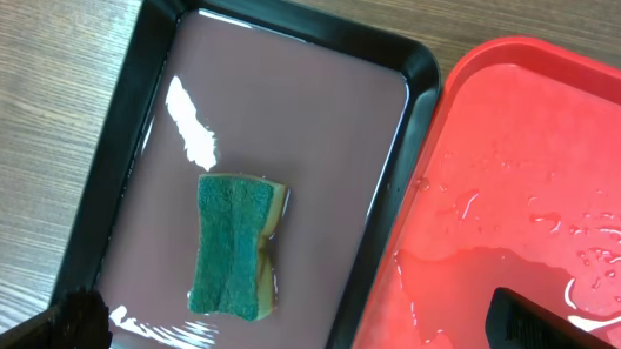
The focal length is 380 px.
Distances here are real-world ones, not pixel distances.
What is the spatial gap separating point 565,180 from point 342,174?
15.3 centimetres

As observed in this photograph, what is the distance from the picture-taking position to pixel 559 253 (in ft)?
0.875

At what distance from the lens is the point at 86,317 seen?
86 millimetres

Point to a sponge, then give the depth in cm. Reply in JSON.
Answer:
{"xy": [233, 245], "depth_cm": 24.2}

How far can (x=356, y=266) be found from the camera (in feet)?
0.882

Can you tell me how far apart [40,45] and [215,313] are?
23.3 cm

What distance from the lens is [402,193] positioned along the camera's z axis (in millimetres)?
250

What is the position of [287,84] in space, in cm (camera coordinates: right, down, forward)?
(-1.6, -6.3, 26.7)

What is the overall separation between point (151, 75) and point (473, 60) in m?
0.217

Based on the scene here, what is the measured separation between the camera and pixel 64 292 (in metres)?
0.244

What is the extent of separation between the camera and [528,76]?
0.870 ft

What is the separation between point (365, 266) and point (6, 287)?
0.263 metres

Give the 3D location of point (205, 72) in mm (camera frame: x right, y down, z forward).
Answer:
(-75, -72, 268)

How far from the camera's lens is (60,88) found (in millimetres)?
271

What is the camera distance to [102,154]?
240 millimetres
